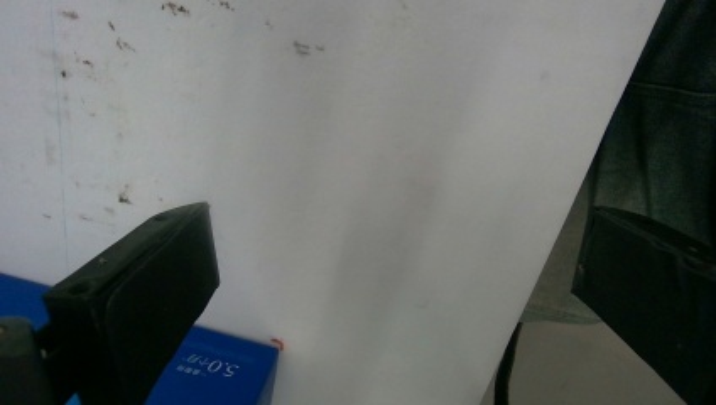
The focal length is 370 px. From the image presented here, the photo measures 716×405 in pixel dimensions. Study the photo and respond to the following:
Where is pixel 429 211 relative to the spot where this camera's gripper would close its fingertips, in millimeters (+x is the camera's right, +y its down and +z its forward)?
(31, -2, 97)

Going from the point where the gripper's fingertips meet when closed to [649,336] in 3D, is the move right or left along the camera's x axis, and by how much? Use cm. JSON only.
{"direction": "right", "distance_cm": 4.9}

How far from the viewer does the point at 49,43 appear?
20.0cm

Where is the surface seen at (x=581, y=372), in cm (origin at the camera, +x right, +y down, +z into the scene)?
(46.8, 35.5, 76.2)

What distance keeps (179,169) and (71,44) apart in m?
0.086

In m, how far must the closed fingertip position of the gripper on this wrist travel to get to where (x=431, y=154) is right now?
0.098

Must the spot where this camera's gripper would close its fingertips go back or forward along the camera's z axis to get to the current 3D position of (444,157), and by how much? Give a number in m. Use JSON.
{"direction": "forward", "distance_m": 0.086}

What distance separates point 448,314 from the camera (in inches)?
9.13

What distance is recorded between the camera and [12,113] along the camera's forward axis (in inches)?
8.49

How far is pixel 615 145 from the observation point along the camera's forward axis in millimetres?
331

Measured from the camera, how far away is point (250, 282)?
0.237 metres

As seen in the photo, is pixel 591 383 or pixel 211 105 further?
pixel 591 383

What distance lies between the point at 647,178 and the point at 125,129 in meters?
0.399

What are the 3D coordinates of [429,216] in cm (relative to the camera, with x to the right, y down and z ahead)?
(4.1, 0.8, 21.2)

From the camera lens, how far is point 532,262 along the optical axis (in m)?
0.216

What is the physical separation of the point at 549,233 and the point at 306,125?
0.151 metres

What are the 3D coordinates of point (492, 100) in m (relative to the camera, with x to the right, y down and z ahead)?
(0.069, -0.053, 0.188)

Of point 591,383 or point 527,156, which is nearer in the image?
point 527,156

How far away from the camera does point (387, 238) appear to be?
218 mm

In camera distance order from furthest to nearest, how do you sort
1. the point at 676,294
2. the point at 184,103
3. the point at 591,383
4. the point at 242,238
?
the point at 591,383, the point at 242,238, the point at 184,103, the point at 676,294

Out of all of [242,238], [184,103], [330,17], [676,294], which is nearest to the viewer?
[676,294]

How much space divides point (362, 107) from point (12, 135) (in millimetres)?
213

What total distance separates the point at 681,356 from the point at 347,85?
168 millimetres

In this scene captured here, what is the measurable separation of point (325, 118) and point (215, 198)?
0.083m

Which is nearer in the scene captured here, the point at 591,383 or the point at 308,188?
the point at 308,188

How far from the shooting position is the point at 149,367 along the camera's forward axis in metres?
0.068

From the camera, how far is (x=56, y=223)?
237 millimetres
